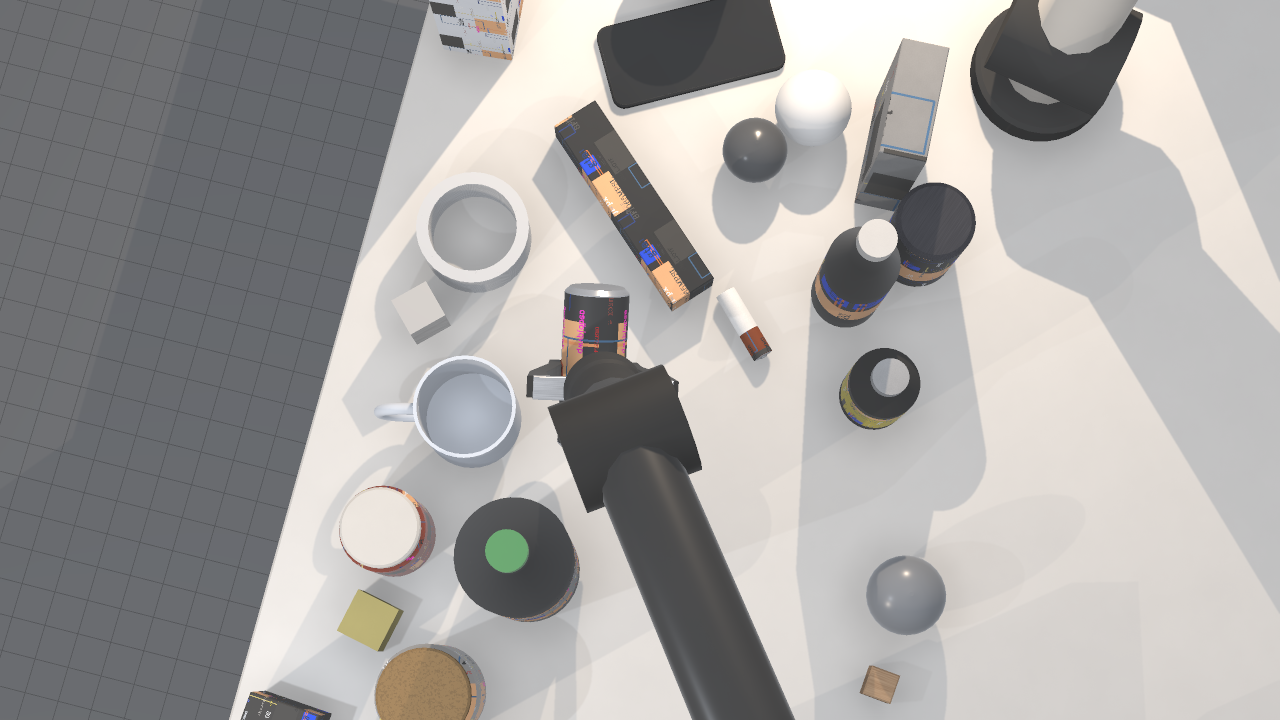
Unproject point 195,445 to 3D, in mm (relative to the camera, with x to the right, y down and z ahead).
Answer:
(-568, 109, 2515)

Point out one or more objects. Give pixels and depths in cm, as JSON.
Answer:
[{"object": "ball", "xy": [813, 107], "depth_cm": 168.5}, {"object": "bottle", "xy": [516, 560], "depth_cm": 138.1}]

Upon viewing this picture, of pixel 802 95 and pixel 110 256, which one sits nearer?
pixel 802 95

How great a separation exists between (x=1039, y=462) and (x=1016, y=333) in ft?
0.38

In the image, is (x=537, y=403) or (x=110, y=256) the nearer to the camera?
(x=537, y=403)

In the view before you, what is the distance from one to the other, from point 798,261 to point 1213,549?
43.5cm

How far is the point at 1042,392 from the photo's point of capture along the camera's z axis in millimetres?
1715

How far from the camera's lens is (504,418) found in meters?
1.71

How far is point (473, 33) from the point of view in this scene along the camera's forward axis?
1697mm

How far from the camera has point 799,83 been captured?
169.4cm

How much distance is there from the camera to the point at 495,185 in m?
1.69

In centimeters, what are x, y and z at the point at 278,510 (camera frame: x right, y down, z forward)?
(-45.9, 19.1, 250.3)

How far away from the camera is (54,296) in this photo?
8.342ft

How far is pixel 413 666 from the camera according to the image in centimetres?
154.5

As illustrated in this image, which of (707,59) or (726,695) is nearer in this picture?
(726,695)

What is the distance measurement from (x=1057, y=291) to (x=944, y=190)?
0.18 meters

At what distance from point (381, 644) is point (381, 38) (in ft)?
3.83

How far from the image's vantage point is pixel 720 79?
174.8 centimetres
